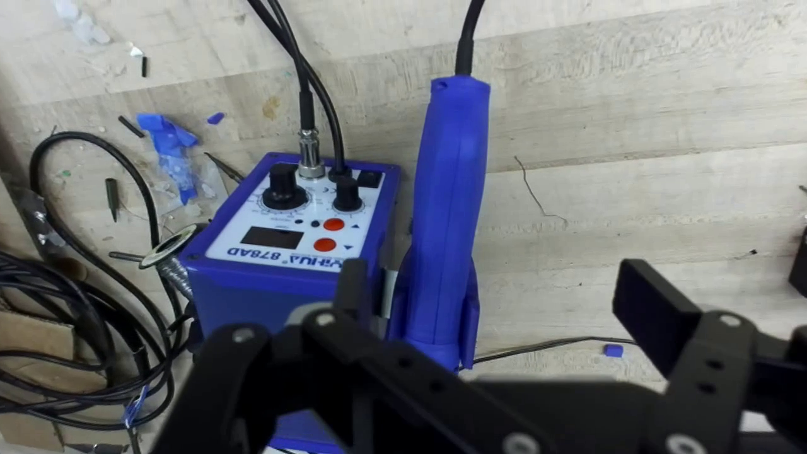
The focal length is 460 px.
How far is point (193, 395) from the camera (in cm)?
8.8
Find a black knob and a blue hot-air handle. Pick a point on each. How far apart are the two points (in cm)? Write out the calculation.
Black knob: at (284, 196), depth ≈ 27.8 cm
Blue hot-air handle: at (452, 158), depth ≈ 23.5 cm
Gap across the image ≈ 9.8 cm
Depth gap = 27.8 - 23.5 = 4.3 cm
Total distance = √(gap across the image² + depth gap²) = √(9.8² + 4.3²) = 10.7 cm
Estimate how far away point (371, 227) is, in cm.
26.6
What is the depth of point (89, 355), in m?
0.461
